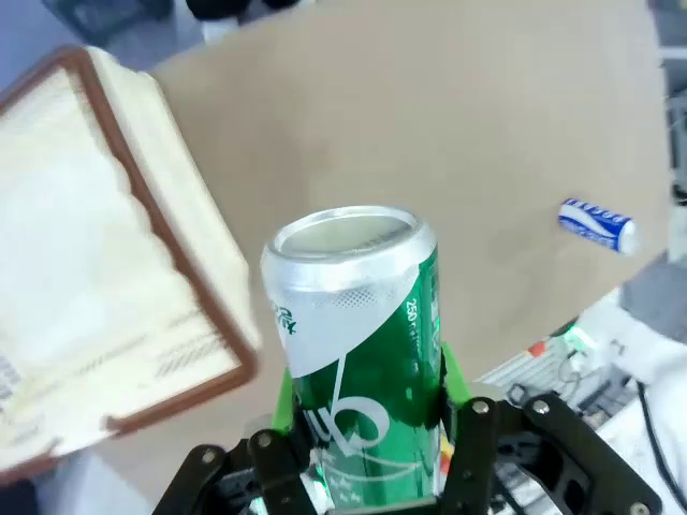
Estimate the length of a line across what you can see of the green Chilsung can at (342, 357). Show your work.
Physical span ≈ 4.6 cm
Edges: (287, 359), (440, 354)
Span in pixels = √((440 − 287)² + (359 − 354)²) = 153 px
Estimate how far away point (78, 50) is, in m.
0.157
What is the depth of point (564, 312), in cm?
61.4
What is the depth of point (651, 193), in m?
0.582
